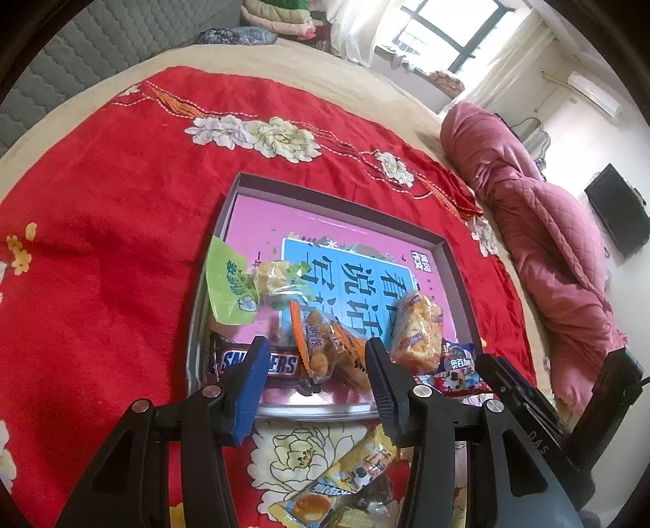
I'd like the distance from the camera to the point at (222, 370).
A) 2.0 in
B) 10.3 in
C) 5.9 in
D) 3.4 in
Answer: C) 5.9 in
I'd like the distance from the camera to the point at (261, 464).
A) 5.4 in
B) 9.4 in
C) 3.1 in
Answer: A) 5.4 in
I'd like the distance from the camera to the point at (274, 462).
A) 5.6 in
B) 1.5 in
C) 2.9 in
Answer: A) 5.6 in
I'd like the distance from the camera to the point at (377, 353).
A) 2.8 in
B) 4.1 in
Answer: B) 4.1 in
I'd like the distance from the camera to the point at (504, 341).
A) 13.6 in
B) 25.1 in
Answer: A) 13.6 in
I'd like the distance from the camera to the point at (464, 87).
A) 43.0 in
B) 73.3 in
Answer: B) 73.3 in
